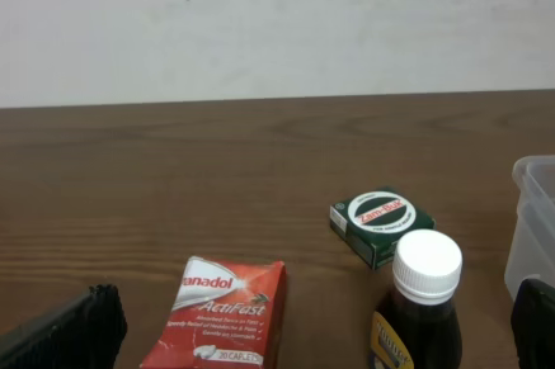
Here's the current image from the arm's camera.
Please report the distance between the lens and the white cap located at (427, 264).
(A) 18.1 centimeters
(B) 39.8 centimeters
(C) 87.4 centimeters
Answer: (A) 18.1 centimeters
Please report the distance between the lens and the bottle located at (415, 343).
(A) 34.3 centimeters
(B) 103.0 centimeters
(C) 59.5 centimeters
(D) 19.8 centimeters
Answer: (D) 19.8 centimeters
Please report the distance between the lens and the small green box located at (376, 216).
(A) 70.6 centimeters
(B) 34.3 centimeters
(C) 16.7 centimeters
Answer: (B) 34.3 centimeters
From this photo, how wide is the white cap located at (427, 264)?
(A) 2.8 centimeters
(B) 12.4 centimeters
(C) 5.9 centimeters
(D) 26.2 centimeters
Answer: (A) 2.8 centimeters
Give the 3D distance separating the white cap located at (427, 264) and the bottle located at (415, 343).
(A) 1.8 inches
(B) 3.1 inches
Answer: (A) 1.8 inches
